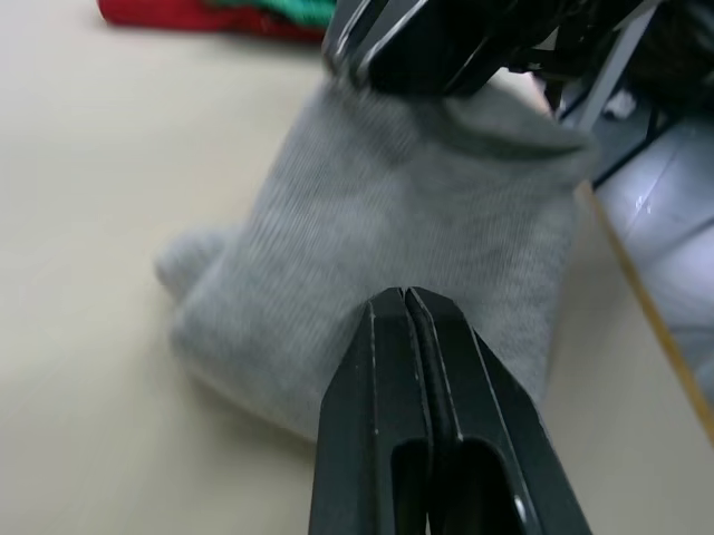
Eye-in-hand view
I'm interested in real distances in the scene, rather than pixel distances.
The point at (281, 219) and the point at (379, 124) are 1.5 inches apart.
The distance between the lens and the point at (295, 140) is 4.4 inches.
Taking depth into account, the point at (447, 48) and the point at (341, 145) are 1.4 inches apart.
When the point at (247, 347) and the point at (459, 298) are compared by camera distance, the farther is the point at (459, 298).
The estimated depth of the point at (281, 219) from the camera is 3.8 inches.
Measured from the camera, the point at (447, 48) is 4.2 inches away.
